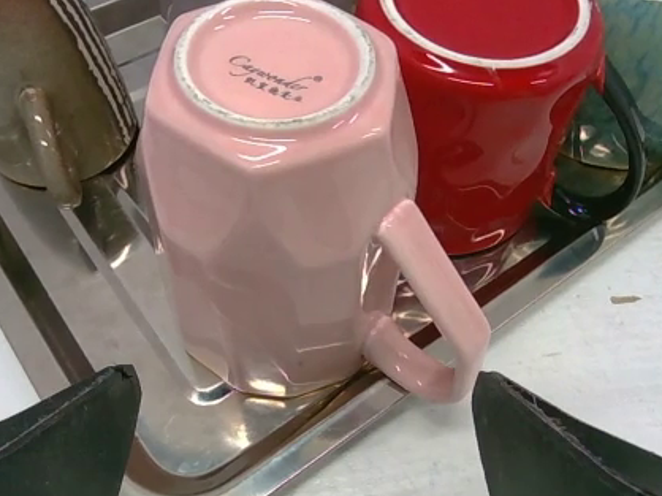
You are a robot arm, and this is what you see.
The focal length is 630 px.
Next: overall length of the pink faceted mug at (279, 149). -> 0.122 metres
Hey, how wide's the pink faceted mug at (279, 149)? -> 0.069 metres
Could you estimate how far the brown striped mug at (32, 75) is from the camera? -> 0.222 metres
